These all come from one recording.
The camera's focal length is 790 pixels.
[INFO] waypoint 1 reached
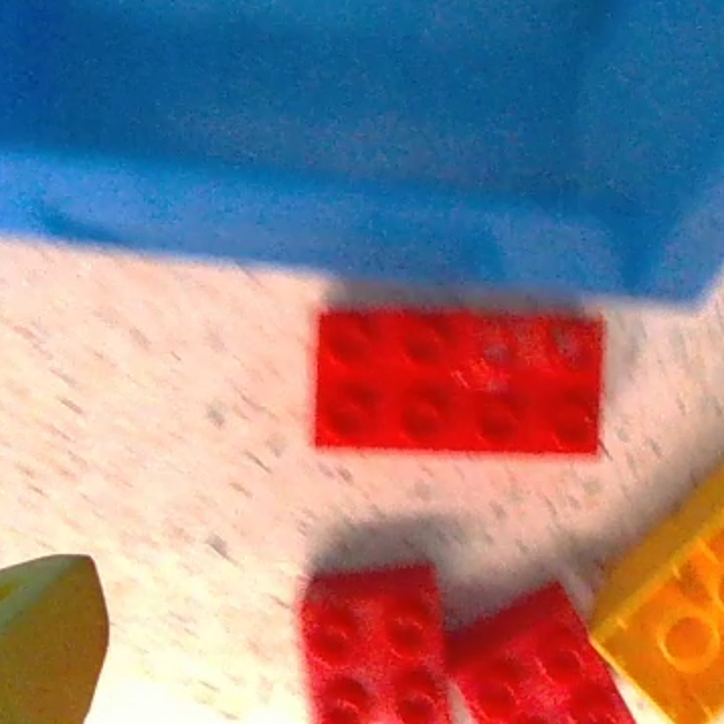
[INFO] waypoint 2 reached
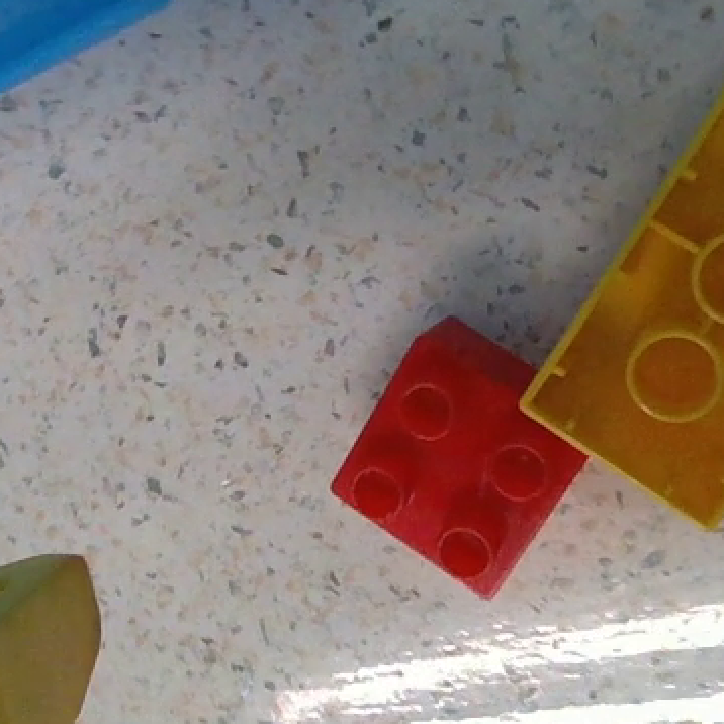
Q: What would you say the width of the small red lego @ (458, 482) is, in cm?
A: 3.1
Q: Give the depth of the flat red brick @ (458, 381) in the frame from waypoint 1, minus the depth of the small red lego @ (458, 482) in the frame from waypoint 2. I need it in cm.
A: 5.0
